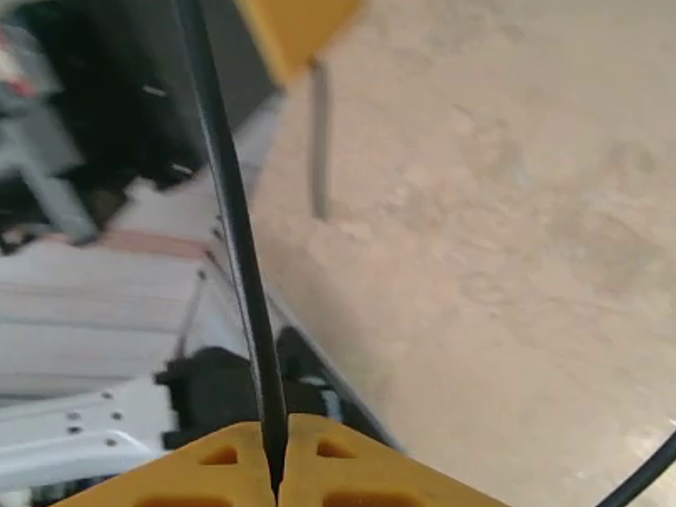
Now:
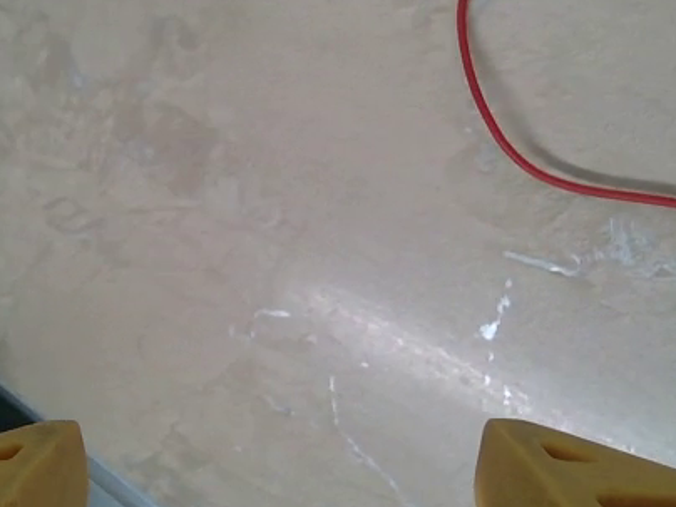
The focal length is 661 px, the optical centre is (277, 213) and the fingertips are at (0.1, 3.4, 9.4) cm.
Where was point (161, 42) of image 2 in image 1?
[617, 162]
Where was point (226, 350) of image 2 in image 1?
[620, 448]
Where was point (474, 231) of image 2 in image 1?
out of view
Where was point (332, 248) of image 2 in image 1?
out of view
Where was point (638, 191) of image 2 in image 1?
out of view
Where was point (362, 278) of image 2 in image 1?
out of view
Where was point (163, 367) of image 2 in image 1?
[545, 444]
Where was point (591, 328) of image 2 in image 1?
out of view
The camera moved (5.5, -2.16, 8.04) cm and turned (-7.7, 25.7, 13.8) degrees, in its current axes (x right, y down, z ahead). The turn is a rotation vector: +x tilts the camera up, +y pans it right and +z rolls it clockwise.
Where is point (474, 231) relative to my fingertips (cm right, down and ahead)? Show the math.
In image 1: out of view, so can't triangulate
Estimated depth ~ 25.0 cm
Right of the camera = (x - centre x) * depth / focal length = (474 - 277) * 25.0 / 661 = 7.5 cm
Down from the camera = (y - centre y) * depth / focal length = (231 - 213) * 25.0 / 661 = 0.7 cm
Offset = (right, down, depth) - fingertips = (7.5, 0.7, 25.0) - (0.1, 3.4, 9.4) = (7.4, -2.7, 15.6) cm
Between the fingers? no
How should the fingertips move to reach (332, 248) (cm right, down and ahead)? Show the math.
In image 1: out of view, so can't triangulate
Estimated depth ~ 28.5 cm
Right of the camera = (x - centre x) * depth / focal length = (332 - 277) * 28.5 / 661 = 2.4 cm
Down from the camera = (y - centre y) * depth / focal length = (248 - 213) * 28.5 / 661 = 1.5 cm
Offset = (right, down, depth) - fingertips = (2.4, 1.5, 28.5) - (0.1, 3.4, 9.4) = (2.3, -1.9, 19.1) cm
Between the fingers? no
